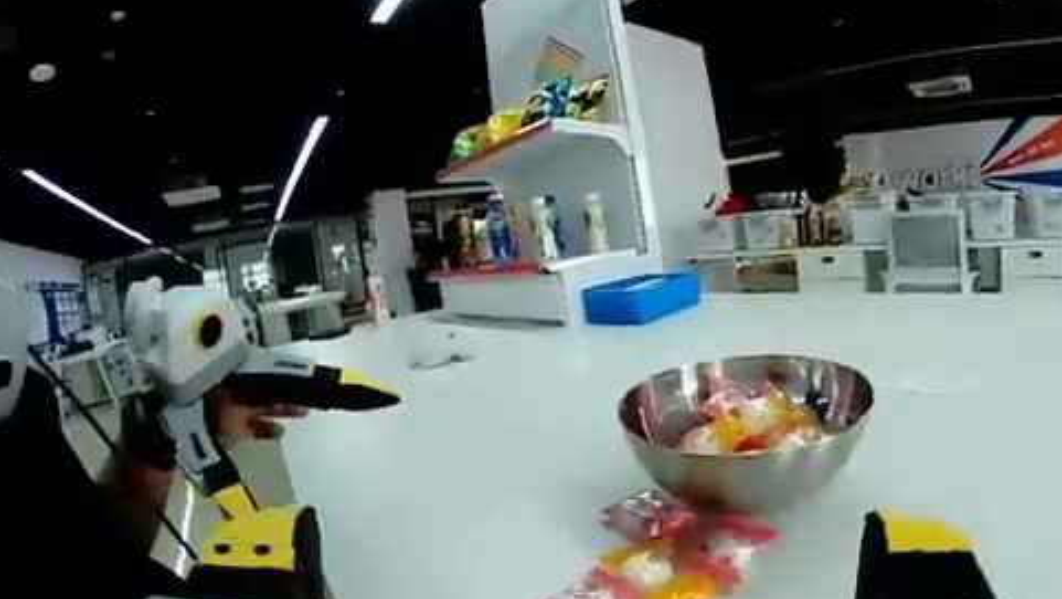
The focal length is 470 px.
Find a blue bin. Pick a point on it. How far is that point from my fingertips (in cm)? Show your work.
Where the fingertips would meet: at (616, 483), depth: about 12.8 cm
Blue bin: at (641, 297), depth: about 107.4 cm
Ahead = object depth - fingertip depth = 107.4 - 12.8 = 94.6 cm
Right of the fingertips: about 13.6 cm
Down from the fingertips: about -4.7 cm
Distance = sqrt(ahead^2 + right^2 + down^2) = sqrt(94.6^2 + 13.6^2 + (-4.7)^2) = 95.7 cm
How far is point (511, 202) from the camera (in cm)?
167.6
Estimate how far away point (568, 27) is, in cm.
141.9
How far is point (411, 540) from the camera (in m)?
0.334
